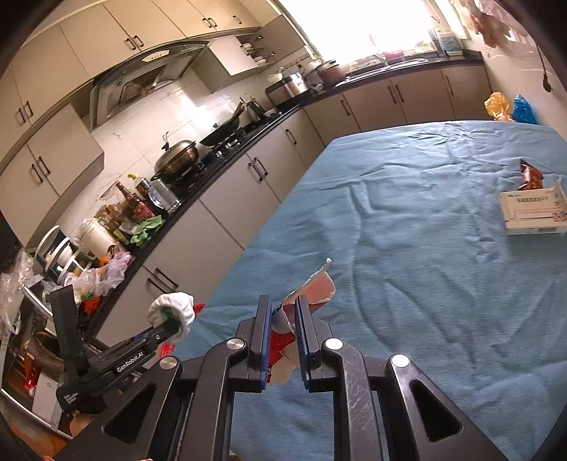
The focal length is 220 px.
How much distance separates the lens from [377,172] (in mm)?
358

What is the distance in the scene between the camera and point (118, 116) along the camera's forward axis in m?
0.956

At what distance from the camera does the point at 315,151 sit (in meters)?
1.551

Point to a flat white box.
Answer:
[533,213]

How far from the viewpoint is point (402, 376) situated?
0.052 metres

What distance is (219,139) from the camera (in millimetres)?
1283

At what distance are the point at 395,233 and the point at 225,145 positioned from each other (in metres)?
1.191

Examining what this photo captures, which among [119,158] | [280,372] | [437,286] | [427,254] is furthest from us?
[119,158]

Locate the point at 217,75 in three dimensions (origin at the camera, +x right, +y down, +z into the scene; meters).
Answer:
(-0.491, -1.334, 1.273)

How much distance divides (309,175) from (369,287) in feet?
1.136

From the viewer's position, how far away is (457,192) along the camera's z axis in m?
0.223

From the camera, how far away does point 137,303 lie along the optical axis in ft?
2.399

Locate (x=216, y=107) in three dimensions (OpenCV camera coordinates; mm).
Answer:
(-530, -1156, 1506)

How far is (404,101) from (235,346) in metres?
1.575

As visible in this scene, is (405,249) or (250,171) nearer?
(405,249)

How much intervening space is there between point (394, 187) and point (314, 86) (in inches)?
72.78

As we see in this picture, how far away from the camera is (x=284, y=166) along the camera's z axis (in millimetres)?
1321

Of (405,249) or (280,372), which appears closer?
(280,372)
